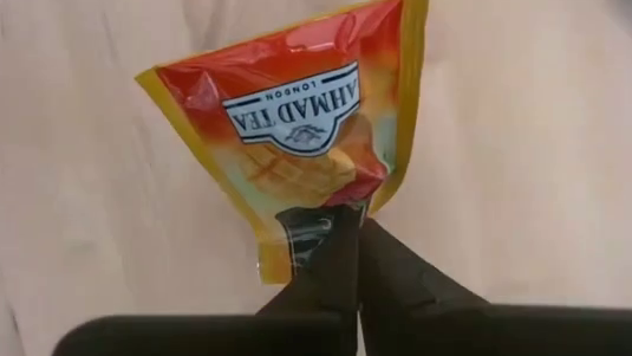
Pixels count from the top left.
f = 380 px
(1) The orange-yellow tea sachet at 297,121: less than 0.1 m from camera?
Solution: Yes.
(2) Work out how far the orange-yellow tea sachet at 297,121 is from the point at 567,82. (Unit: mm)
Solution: 117
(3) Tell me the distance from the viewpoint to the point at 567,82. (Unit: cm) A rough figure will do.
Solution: 14
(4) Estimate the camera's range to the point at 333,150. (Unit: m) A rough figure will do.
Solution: 0.09
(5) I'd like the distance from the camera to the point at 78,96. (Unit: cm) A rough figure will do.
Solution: 14
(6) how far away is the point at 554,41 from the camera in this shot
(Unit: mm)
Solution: 141
